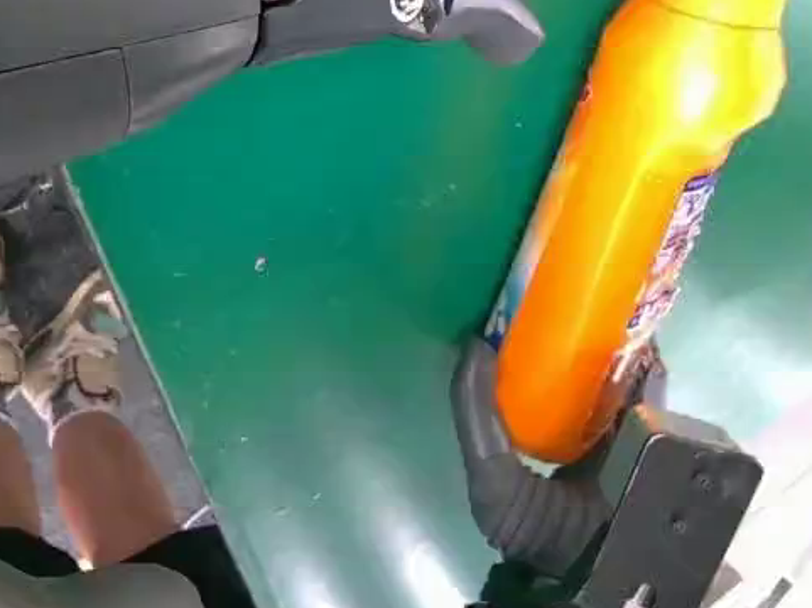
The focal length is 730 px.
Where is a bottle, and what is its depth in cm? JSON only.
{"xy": [686, 73], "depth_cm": 26.9}
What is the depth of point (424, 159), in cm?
29.8
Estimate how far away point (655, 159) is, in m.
0.29
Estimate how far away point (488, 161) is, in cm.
31.8
